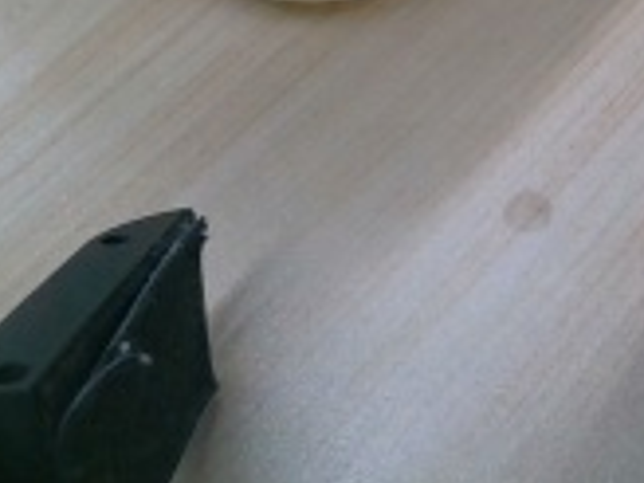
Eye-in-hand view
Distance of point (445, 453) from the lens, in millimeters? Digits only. 99
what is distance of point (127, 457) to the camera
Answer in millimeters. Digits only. 77
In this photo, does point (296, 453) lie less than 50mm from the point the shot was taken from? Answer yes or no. no
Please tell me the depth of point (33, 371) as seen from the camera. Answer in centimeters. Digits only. 6.6
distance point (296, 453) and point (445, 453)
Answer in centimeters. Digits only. 1.7
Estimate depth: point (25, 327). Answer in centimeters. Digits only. 7.3
